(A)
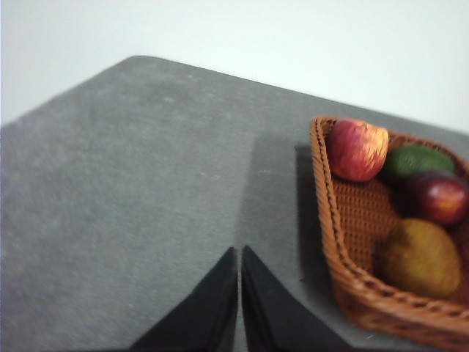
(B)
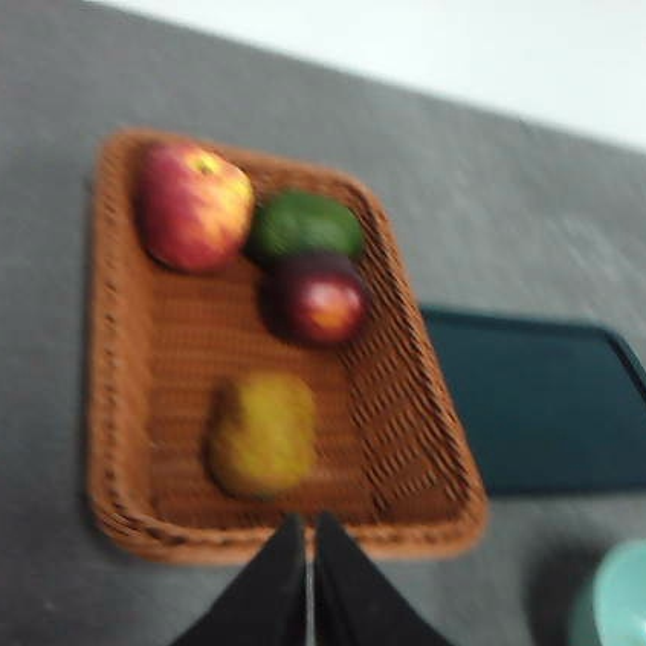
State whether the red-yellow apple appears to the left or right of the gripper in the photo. Left
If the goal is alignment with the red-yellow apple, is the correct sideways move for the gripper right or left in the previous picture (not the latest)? Right
